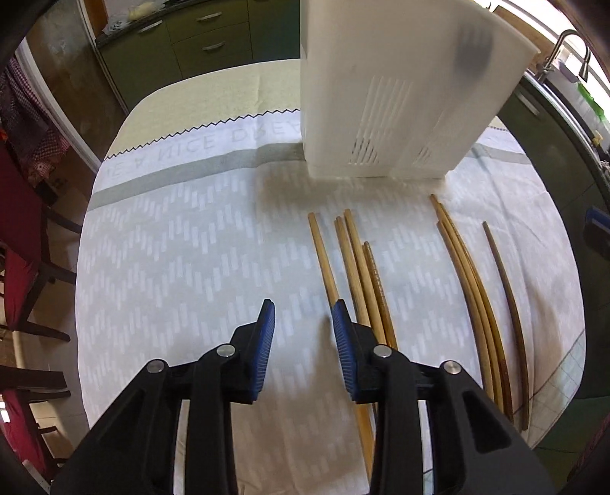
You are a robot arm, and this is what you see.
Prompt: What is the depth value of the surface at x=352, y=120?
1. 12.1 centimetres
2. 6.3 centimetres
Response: 1

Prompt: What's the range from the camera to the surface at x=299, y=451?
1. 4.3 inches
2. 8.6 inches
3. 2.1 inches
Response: 1

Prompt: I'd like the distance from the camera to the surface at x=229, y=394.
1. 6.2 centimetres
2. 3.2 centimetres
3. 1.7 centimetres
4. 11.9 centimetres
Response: 1

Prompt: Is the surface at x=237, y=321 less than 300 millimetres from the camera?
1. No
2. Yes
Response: 2

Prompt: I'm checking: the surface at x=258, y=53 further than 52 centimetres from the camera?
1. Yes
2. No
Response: 1

